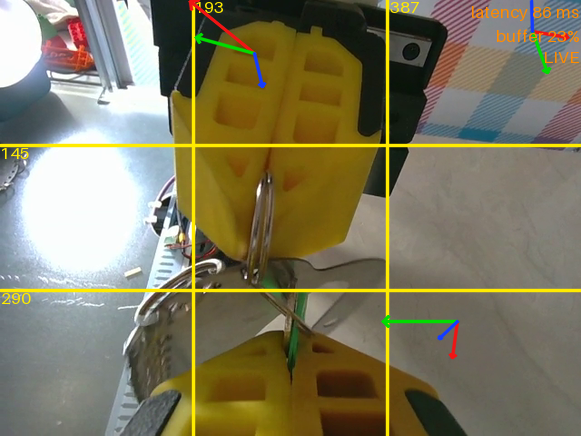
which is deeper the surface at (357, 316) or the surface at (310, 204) The surface at (357, 316)
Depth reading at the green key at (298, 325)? 8.4 cm
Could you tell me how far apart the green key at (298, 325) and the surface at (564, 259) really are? 67.0 cm
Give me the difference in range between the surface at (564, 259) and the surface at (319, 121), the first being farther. 49.3 cm
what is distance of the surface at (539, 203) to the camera 65.0 cm
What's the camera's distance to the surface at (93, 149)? 58.9 cm
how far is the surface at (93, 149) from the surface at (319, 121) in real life 60.8 cm
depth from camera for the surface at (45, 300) 43.6 cm
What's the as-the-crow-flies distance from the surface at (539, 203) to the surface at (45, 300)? 80.3 cm
